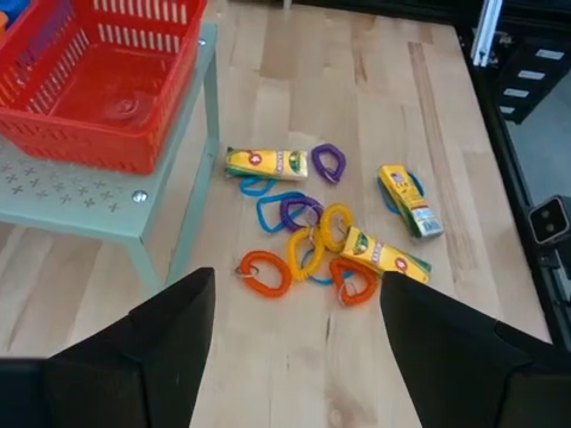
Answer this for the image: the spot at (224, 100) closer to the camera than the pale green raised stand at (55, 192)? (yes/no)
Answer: No
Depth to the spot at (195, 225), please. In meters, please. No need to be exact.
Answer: 0.41
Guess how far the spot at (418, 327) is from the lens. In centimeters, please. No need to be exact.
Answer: 9
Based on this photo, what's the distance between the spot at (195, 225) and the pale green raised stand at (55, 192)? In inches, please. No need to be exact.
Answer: 7
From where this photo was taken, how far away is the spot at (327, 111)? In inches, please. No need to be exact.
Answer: 21
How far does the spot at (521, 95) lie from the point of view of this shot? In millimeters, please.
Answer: 814
